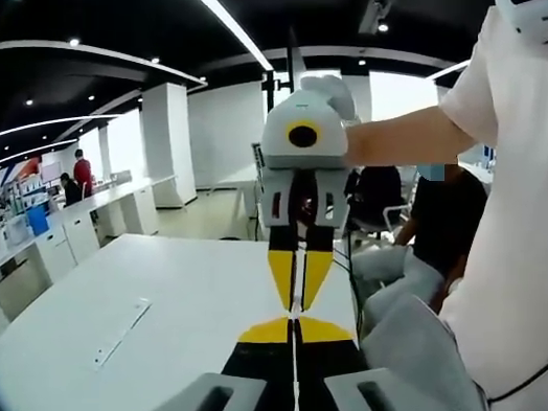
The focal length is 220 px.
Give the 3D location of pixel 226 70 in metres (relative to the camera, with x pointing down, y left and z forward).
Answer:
(-3.099, 1.140, 4.319)

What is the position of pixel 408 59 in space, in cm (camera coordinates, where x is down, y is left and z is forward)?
(-279.7, -243.3, 287.4)

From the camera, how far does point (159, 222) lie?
350.4cm

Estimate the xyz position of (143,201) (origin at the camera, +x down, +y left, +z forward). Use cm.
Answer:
(-7.9, 192.0, 284.5)

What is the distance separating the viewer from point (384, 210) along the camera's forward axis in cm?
167.9

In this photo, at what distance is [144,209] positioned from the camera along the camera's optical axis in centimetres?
286.0

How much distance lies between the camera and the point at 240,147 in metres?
4.757

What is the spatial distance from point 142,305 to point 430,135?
2.641ft

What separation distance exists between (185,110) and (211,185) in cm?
189.0

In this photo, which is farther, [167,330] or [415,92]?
[415,92]

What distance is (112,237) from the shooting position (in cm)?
293.6

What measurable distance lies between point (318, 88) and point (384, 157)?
0.539 feet

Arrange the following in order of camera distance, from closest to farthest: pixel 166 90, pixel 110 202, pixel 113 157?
pixel 110 202
pixel 166 90
pixel 113 157

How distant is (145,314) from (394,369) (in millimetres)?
629

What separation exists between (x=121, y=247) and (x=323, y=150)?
1146mm

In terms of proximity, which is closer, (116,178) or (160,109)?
(160,109)

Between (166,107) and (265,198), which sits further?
(166,107)

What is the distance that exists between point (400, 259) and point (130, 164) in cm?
578.3

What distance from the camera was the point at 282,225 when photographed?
18.5 cm

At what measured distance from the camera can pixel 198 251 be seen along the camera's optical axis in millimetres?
863

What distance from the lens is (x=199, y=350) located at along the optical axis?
39.9 cm

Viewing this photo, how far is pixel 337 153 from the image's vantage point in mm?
183

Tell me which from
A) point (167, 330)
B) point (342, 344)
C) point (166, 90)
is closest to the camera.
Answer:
point (342, 344)
